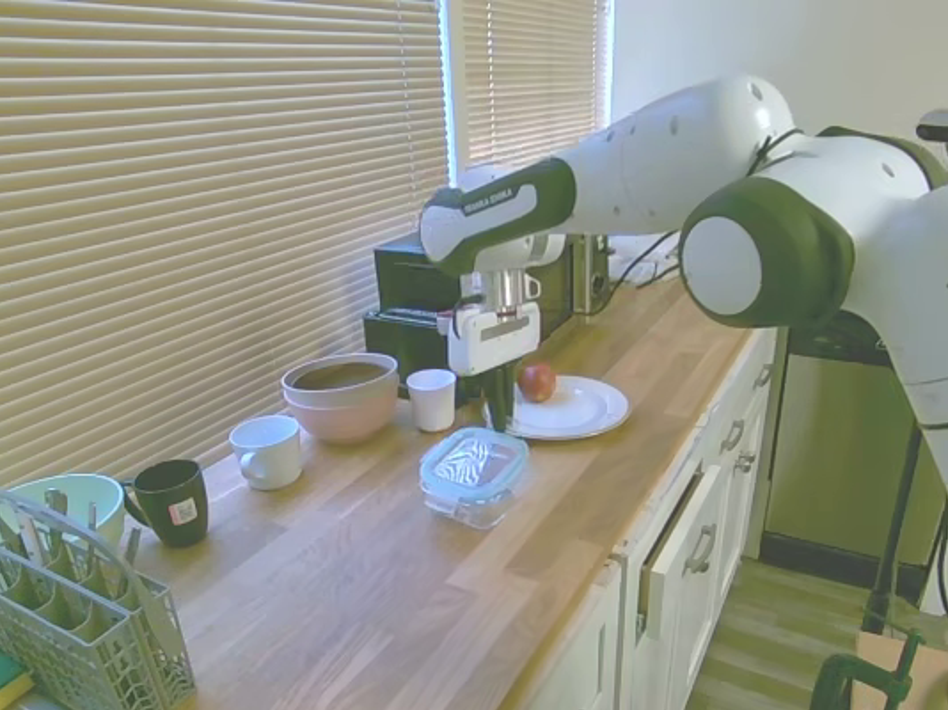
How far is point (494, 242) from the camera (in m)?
0.720
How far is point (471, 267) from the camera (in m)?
0.790
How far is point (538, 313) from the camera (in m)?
1.010
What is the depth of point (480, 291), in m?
0.906
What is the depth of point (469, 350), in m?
0.875
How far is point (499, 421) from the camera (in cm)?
98.7
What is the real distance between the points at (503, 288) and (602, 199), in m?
0.290
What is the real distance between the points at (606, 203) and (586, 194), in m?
0.020
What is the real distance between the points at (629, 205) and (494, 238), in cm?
15.3
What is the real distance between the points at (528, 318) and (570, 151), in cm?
37.6
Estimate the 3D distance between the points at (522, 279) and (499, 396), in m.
0.161
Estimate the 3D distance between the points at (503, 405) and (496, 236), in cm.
30.7
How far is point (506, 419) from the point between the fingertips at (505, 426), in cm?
2.0
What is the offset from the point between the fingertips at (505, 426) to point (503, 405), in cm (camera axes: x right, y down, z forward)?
-0.4, -2.9, -2.5
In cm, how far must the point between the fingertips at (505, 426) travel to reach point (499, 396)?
5.1
